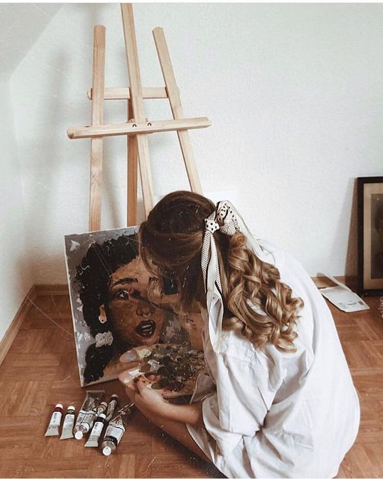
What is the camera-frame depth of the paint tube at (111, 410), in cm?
148.7
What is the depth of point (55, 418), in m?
1.431
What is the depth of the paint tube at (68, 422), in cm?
143.0
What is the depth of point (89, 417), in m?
1.454
